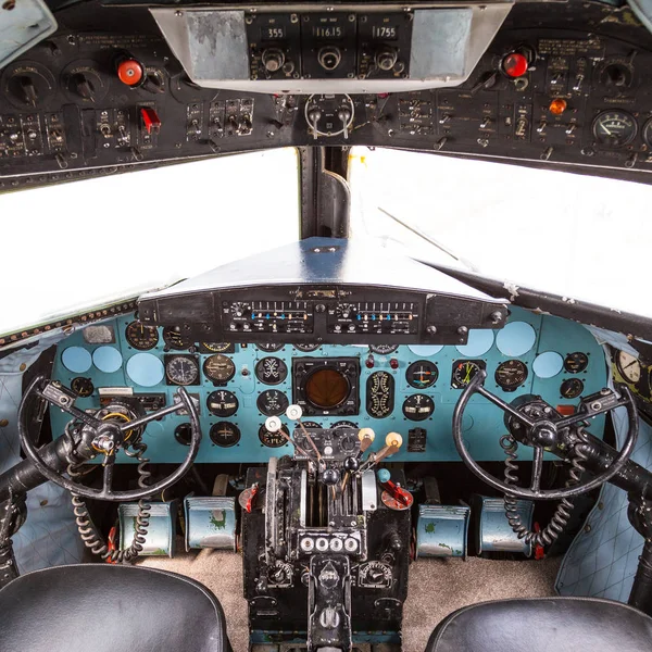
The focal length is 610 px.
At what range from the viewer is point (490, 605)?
179cm

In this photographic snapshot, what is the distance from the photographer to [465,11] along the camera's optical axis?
1.45 meters

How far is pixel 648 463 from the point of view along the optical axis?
2.46 meters

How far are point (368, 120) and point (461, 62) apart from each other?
84 cm

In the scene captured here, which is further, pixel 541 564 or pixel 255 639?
pixel 541 564

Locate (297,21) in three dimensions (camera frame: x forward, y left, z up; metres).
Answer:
(1.57, 0.07, 0.79)

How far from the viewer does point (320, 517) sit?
2.21 meters

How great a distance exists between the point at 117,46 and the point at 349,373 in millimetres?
1561

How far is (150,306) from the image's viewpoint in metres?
2.19

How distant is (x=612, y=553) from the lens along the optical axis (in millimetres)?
2615

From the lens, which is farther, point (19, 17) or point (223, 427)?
point (223, 427)

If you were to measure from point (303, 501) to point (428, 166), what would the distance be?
1.53 meters

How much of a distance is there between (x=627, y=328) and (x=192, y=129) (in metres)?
1.76

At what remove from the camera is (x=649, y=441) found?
246 cm

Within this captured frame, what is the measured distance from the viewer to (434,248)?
2.80 m

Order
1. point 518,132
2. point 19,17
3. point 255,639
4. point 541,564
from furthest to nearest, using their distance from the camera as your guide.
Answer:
point 541,564 > point 255,639 > point 518,132 > point 19,17

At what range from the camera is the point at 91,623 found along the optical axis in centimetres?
170

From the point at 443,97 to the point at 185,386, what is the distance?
64.6 inches

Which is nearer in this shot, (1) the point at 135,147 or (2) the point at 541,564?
(1) the point at 135,147

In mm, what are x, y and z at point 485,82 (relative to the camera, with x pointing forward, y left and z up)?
(2045, -536, 822)

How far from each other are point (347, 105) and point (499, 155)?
0.61 m

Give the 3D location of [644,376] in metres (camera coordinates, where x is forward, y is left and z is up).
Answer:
(2.40, -1.26, -0.20)

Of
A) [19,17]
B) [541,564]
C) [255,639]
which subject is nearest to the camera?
[19,17]
